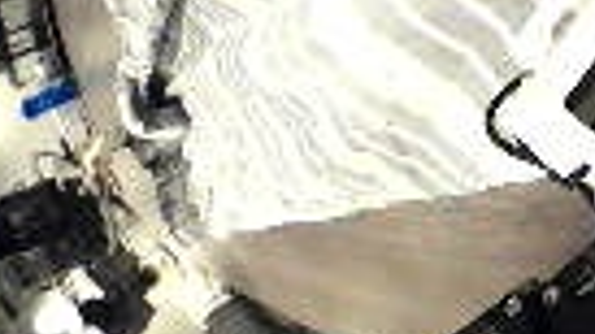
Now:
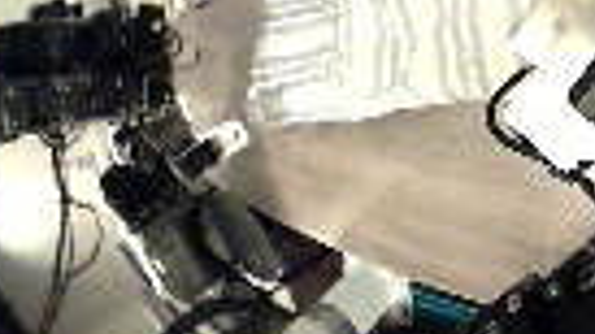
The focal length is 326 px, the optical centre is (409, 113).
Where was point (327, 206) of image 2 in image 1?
[275, 294]
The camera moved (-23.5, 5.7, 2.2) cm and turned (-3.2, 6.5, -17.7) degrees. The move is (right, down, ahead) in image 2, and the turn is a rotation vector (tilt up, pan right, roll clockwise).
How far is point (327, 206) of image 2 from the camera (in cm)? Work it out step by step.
Match in image 1: (275, 294)
Lens distortion: too large to triangulate
Estimated depth ≈ 42.6 cm
